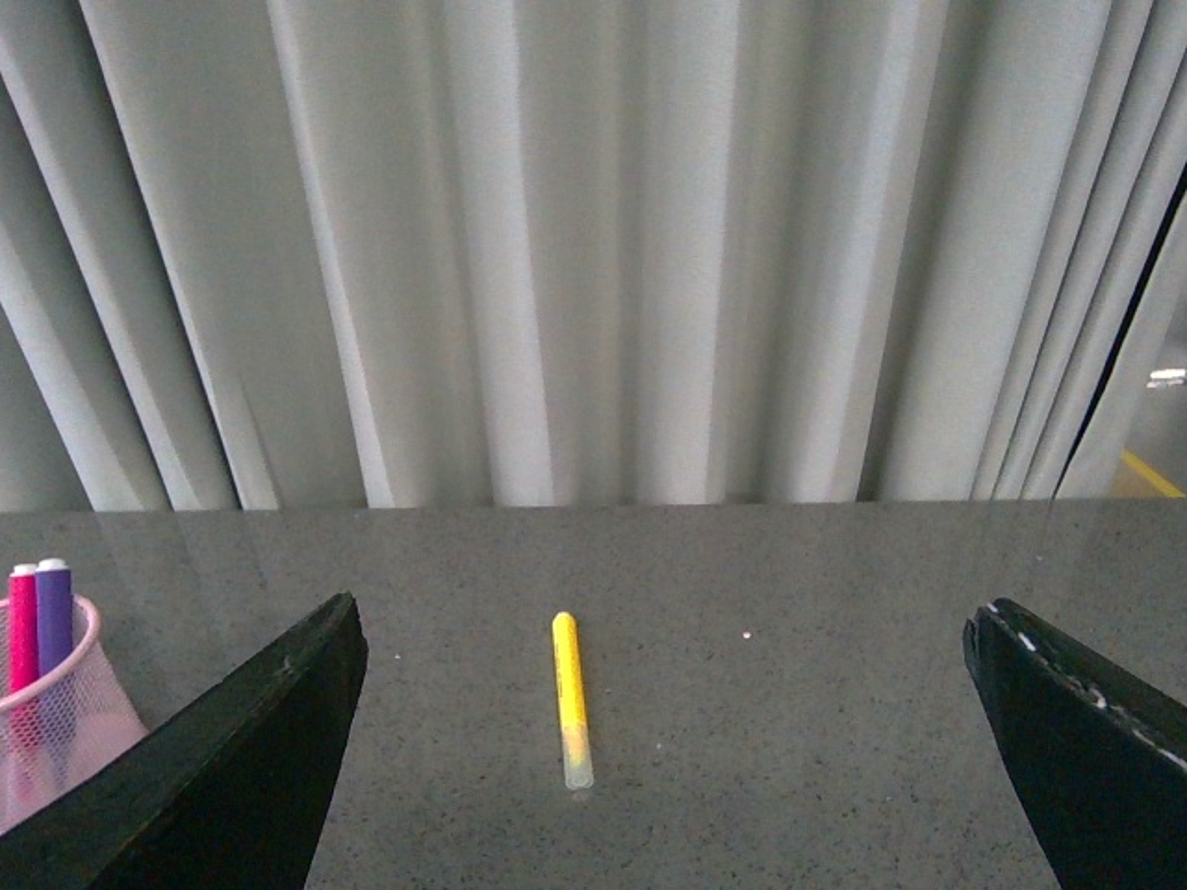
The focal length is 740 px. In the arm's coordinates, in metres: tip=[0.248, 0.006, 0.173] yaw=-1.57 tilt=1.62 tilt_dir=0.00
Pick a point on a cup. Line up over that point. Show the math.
Cup: pixel (47, 725)
Spot straight below the gripper: below the image
Gap right in the image ≈ -0.279 m
Gap up in the image ≈ 0.176 m
Image right, in the arm's axes = (cos(yaw), sin(yaw)) = (cos(-1.57), sin(-1.57)) = (0.001, -1.000)
Image up, in the arm's axes = (-sin(yaw), cos(yaw)) = (1.000, 0.001)
Move = gap right · image right + gap up · image up = -0.279 · (0.001, -1.000) + 0.176 · (1.000, 0.001) = (0.176, 0.279) m
Goal = tip + move = (0.248, 0.006) + (0.176, 0.279) = (0.424, 0.285) m
Length of the move = √(0.176² + 0.279²) = 0.330 m
Already lined up (within 0.02 m)? 0.330 ≥ 0.02, so no
